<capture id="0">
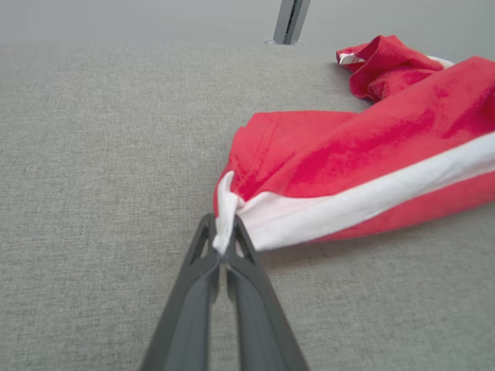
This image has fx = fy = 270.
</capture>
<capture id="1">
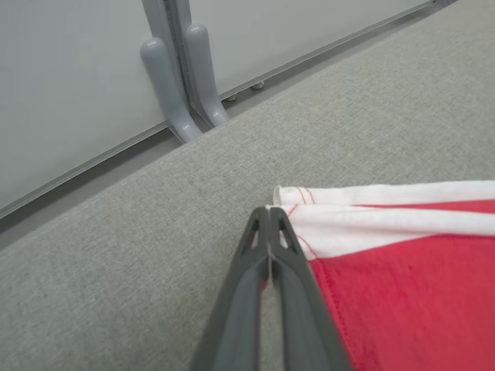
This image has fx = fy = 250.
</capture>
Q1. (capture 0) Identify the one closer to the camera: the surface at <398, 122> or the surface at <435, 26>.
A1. surface at <398, 122>

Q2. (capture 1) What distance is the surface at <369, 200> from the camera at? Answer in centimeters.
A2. 14.2

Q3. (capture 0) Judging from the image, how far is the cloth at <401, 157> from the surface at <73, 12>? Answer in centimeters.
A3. 65.0

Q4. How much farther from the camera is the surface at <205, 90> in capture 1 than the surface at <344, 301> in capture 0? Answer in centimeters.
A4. 31.0

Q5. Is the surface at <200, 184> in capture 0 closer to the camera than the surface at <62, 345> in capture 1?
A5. No

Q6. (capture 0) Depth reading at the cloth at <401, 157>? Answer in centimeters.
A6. 17.9

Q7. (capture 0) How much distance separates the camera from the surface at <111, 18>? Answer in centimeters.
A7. 53.7

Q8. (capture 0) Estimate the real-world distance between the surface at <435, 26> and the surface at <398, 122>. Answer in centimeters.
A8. 73.8

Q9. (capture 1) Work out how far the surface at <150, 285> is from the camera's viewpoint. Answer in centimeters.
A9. 12.5

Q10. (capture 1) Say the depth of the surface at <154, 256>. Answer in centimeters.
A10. 13.2

